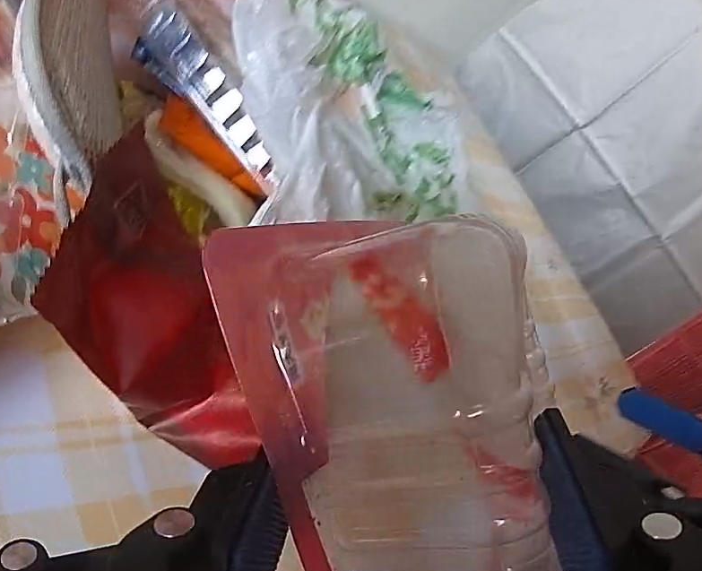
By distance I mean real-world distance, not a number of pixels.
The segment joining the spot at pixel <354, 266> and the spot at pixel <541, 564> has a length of 3 in.
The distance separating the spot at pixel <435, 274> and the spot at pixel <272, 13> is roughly 6 in.
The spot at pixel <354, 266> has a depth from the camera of 5 in.
